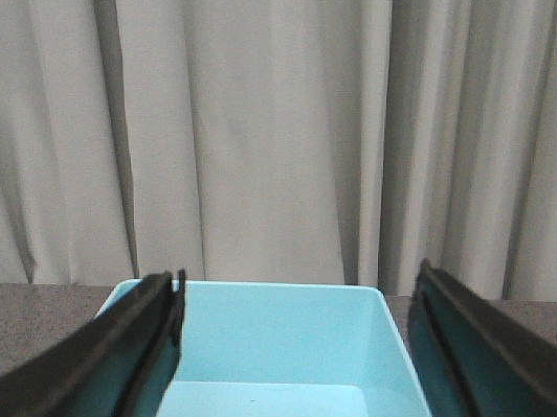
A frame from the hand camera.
Camera-to-point (469, 255) range?
[A] 1280 mm
[B] 708 mm
-> B
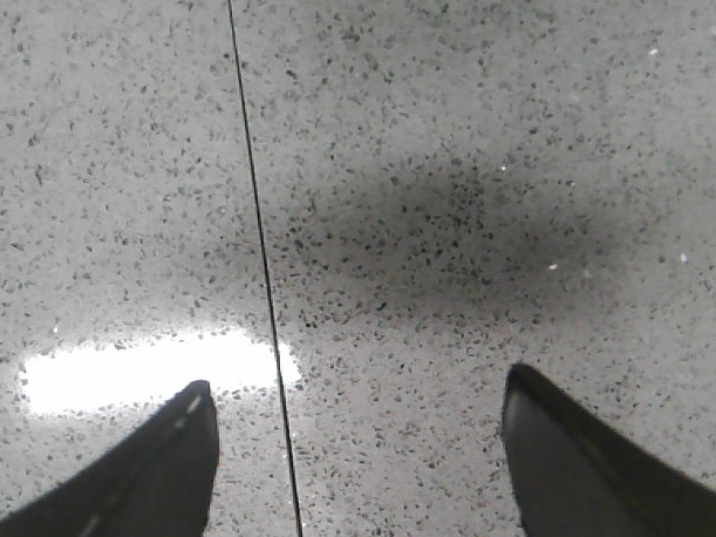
Camera-to-point (356, 271) range?
[A] 473 mm
[B] 223 mm
[C] 325 mm
[D] 153 mm
-> B
